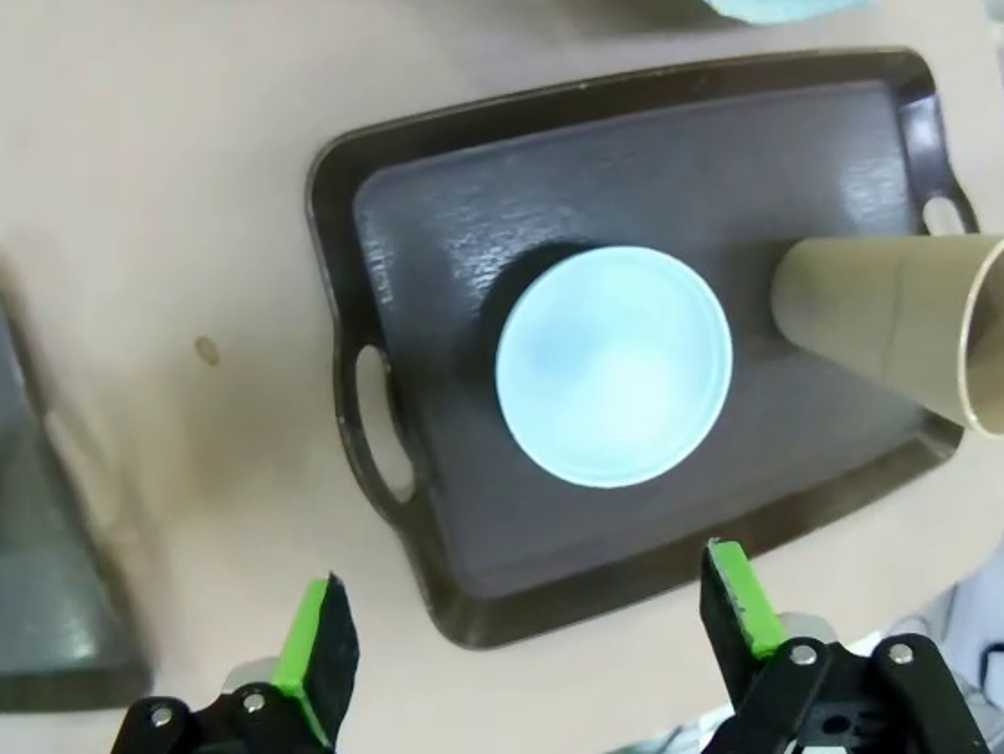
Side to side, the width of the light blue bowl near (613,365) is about 5.3 in.
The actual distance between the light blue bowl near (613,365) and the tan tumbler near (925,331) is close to 5.9 in.
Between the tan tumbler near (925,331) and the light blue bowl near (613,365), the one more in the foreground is the tan tumbler.
